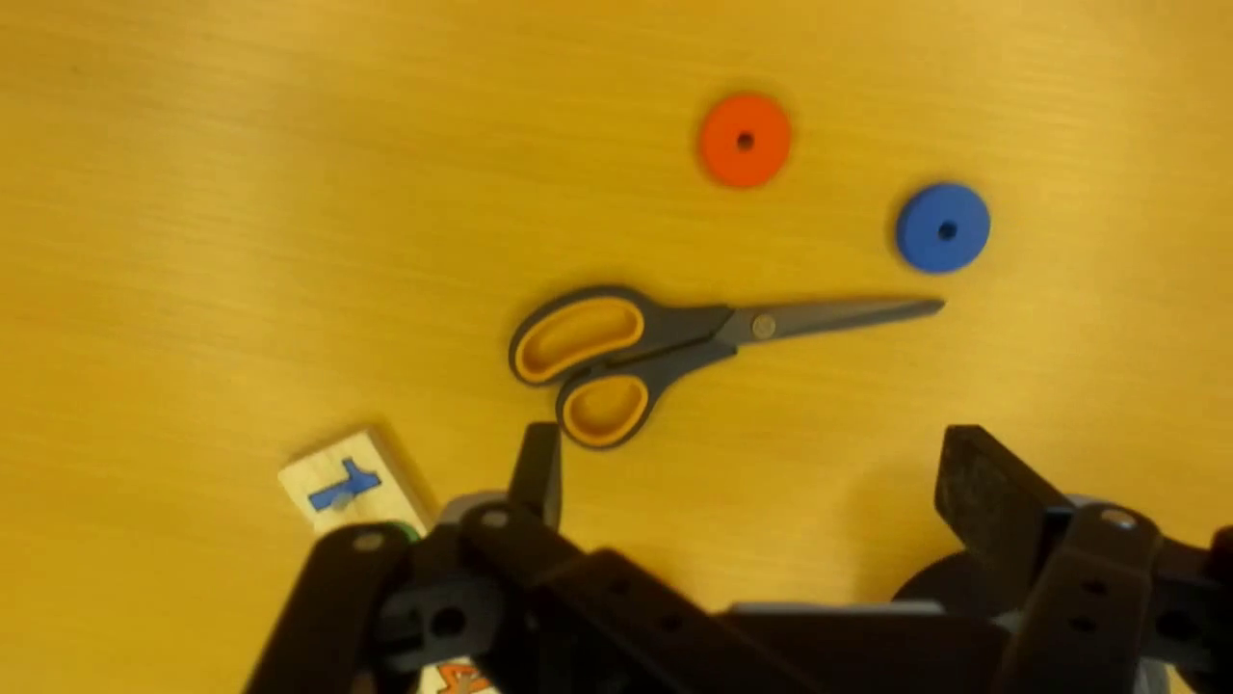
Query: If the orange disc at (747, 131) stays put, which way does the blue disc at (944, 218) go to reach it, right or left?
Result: left
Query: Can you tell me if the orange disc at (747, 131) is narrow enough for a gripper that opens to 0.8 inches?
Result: no
